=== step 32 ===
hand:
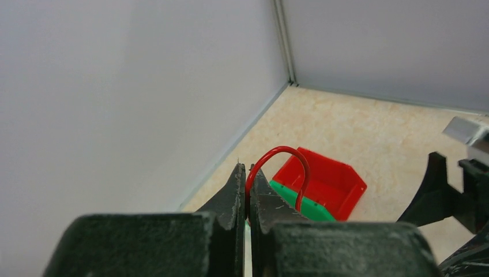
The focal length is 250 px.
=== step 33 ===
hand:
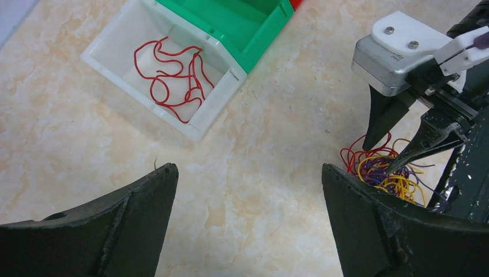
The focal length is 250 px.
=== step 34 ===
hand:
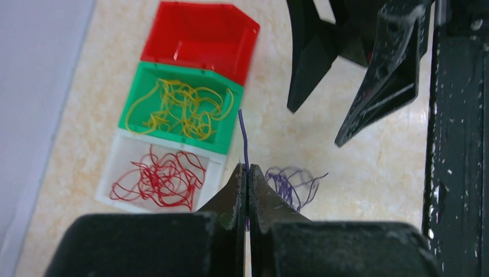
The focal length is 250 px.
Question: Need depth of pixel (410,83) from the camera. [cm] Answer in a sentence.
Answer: From where the picture was taken, pixel (410,83) is about 19.7 cm away.

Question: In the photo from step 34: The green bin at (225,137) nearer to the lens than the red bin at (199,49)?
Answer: yes

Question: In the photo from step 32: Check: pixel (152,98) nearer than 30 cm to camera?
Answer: no

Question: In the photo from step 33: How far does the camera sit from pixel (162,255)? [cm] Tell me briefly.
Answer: The range from the camera to pixel (162,255) is 34.4 cm.

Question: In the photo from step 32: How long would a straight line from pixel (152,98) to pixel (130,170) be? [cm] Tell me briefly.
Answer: Going straight from pixel (152,98) to pixel (130,170) covers 18.0 cm.

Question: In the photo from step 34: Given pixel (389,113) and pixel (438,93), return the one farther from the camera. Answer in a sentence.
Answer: Of pixel (389,113) and pixel (438,93), the more remote from the camera is pixel (438,93).

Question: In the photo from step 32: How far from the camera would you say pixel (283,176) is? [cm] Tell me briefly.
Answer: The scene depth at pixel (283,176) is 61.8 cm.

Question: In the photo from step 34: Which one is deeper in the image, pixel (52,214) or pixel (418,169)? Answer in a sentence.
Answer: When pixel (418,169) and pixel (52,214) are compared by camera distance, the farther is pixel (52,214).

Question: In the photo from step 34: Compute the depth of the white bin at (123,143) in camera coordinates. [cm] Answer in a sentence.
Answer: Measured from the camera, the white bin at (123,143) is 41.2 cm away.

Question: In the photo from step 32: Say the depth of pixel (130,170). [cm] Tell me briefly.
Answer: The camera sees pixel (130,170) at a depth of 59.8 cm.

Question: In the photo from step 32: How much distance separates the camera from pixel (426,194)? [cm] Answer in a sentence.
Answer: As far as I can tell, pixel (426,194) is 33.6 cm from the camera.

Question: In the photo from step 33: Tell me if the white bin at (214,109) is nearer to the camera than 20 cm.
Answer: no

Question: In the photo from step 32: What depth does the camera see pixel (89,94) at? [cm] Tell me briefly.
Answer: The distance from the camera to pixel (89,94) is 48.8 cm.

